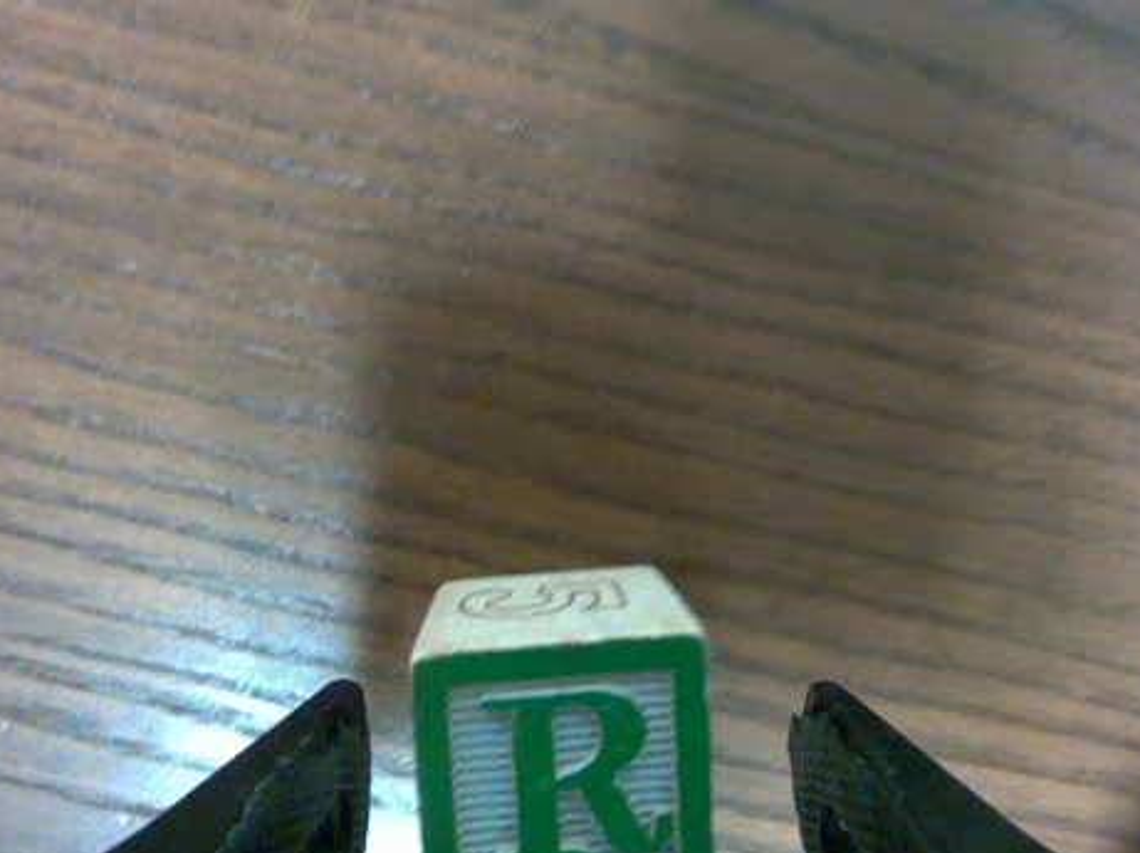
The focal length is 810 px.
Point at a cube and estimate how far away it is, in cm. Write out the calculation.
Pixel: (557, 656)
Edge pixels: (416, 735), (708, 725)
Apparent span = √((708 − 416)² + (735 − 725)²) = 292 px
True span ≈ 2.9 cm
Depth = focal length × true span / apparent span = 810 × 2.9 / 292 = 8.0 cm
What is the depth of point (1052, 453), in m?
0.115
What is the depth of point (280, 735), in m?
0.079
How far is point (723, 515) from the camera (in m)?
0.112
